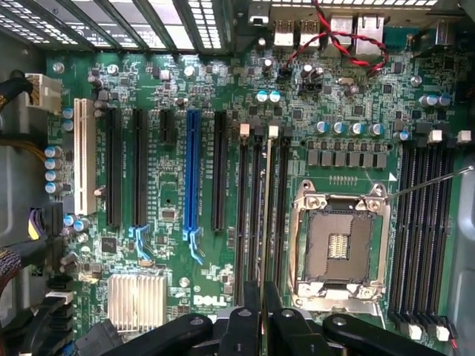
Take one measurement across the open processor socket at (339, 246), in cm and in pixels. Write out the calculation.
Physical span ≈ 7.7 cm
Opposite edges: (289, 243), (386, 250)
Apparent span = √((386 - 289)² + (250 - 243)²) = 97 px
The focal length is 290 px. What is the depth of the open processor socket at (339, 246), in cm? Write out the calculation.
Depth = focal length × physical span / apparent span = 290 × 7.7 / 97 = 23.0 cm
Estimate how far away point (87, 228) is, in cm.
23.2
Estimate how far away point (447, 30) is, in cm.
19.0
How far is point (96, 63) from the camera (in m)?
0.221
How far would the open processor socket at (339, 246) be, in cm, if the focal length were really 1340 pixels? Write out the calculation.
Depth = focal length × physical span / apparent span = 1340 × 7.7 / 97 = 106.4 cm
